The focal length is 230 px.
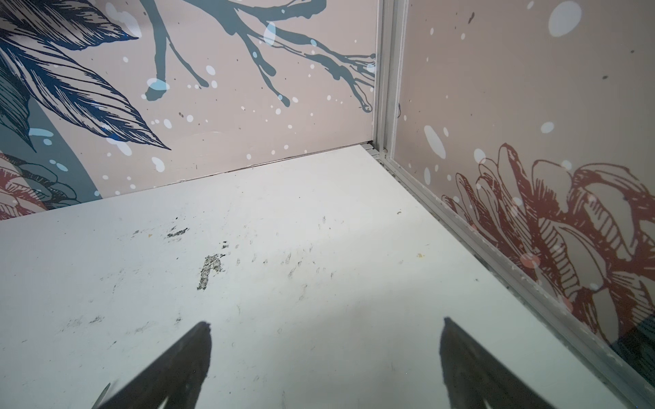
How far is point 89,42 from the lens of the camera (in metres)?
0.334

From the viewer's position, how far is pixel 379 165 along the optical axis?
1.355 feet

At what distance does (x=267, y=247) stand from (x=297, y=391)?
0.146 meters

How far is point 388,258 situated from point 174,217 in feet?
1.008

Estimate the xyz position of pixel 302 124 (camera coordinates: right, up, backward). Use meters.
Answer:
(-0.050, 0.149, -0.476)

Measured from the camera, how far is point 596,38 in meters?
0.178

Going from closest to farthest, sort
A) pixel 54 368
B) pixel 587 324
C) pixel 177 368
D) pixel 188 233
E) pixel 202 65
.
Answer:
pixel 177 368, pixel 54 368, pixel 587 324, pixel 188 233, pixel 202 65

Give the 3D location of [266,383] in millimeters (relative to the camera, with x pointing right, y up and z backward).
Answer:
(-46, -131, -175)

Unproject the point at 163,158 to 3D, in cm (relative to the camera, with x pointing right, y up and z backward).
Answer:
(-30.8, 7.5, -43.4)

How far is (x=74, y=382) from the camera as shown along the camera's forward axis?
0.607 ft

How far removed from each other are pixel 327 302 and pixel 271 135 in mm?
348

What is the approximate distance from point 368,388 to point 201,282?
0.628 ft

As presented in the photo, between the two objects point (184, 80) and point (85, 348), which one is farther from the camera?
point (184, 80)

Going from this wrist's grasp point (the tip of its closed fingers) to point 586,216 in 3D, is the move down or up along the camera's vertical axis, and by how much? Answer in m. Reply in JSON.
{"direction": "up", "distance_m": 0.037}

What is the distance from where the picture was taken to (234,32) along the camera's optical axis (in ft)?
1.224

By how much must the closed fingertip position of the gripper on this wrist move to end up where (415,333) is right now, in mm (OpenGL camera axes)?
(76, -55, -101)

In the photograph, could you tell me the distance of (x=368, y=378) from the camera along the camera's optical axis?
0.570 feet

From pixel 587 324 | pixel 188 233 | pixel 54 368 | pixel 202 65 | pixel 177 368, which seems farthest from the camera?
pixel 202 65

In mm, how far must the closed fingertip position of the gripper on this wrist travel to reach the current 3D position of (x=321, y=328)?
123

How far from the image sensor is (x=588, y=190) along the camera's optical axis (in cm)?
20.4

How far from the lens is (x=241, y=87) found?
414 mm

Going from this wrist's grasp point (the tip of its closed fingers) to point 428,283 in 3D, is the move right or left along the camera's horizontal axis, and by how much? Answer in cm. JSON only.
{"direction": "right", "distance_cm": 10.4}

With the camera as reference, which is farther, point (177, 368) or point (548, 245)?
point (548, 245)

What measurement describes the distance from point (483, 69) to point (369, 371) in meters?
0.322

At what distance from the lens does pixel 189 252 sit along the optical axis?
0.936 feet

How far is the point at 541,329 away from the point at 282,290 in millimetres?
229

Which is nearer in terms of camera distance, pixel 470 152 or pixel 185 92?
pixel 470 152
